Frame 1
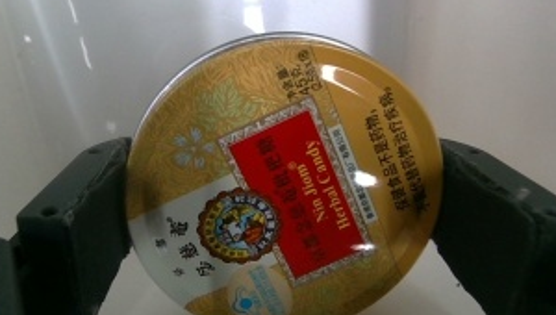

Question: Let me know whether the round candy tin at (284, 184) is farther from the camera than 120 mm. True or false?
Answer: False

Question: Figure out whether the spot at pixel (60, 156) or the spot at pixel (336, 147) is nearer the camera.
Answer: spot at pixel (336, 147)

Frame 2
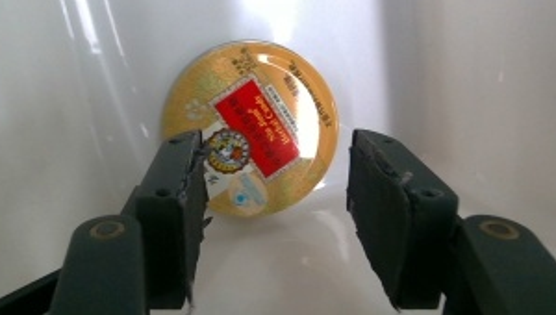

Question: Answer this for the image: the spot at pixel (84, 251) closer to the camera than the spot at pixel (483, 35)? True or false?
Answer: True

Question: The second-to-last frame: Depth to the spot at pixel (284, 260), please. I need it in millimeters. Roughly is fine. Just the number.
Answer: 79

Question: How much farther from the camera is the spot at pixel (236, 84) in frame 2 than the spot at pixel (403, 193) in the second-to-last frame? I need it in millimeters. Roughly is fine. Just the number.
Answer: 74

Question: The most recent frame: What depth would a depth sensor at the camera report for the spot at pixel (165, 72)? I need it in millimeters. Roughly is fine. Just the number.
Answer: 169

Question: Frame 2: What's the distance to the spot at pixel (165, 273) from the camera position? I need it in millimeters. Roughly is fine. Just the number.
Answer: 76

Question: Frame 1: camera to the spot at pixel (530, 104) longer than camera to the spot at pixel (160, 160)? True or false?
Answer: True

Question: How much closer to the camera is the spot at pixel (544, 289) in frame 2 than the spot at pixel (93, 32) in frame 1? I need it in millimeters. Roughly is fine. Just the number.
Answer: 78

